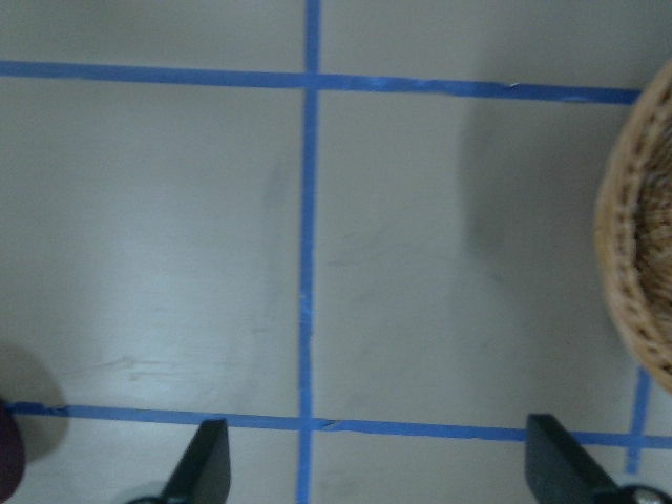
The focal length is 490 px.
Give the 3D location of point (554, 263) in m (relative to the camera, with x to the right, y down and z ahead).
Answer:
(0.146, 0.006, 0.326)

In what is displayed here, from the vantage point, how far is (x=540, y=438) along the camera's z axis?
13.4 centimetres

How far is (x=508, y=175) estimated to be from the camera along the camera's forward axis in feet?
1.039

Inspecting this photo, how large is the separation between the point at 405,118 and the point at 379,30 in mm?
55

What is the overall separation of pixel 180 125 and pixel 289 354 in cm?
17.0

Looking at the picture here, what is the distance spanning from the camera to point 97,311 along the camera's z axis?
337 millimetres

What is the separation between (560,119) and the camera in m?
0.310

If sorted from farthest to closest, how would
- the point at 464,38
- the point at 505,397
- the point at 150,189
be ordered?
the point at 505,397 → the point at 150,189 → the point at 464,38

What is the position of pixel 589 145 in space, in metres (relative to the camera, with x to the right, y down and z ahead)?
(0.162, -0.070, 0.312)

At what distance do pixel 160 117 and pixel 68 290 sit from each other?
0.135m

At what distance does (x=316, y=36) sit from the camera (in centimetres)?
30.3

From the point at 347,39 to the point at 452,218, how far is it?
13.2 centimetres

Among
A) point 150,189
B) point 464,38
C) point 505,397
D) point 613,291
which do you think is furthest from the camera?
point 505,397

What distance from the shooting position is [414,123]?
0.312 m

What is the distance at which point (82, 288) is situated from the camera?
335mm

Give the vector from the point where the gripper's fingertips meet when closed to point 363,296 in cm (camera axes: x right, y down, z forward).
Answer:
(0.6, -2.9, 17.2)

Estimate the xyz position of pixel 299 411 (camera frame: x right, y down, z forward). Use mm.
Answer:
(-27, 112, 349)

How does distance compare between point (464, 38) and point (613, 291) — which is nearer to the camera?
point (613, 291)

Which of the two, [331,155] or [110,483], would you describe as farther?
[110,483]

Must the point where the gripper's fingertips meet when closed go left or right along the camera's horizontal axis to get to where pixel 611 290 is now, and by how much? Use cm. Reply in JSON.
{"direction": "right", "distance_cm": 13.5}

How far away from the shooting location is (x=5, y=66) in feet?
1.013

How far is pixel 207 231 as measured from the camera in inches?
12.85

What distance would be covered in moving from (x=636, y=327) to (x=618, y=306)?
15 millimetres

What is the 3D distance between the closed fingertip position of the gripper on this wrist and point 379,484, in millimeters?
228

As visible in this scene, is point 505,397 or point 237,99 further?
point 505,397

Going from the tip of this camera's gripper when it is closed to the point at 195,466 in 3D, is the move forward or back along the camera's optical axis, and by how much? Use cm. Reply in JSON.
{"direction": "back", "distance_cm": 4.2}

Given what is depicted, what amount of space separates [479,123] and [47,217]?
292 mm
